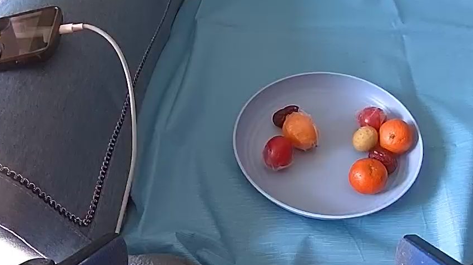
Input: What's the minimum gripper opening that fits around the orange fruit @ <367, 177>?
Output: 4 centimetres.
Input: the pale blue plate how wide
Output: 20 centimetres.
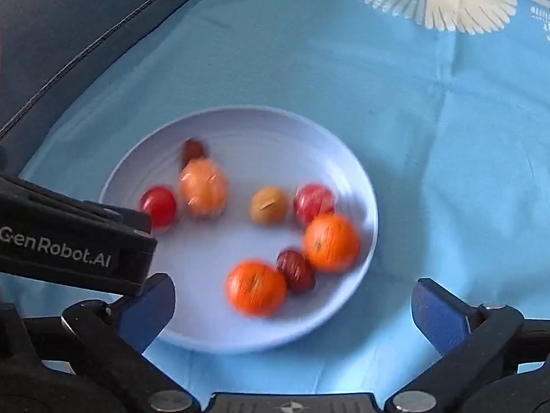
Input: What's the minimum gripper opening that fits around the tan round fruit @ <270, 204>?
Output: 3 centimetres.
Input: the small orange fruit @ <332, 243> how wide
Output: 4 centimetres.
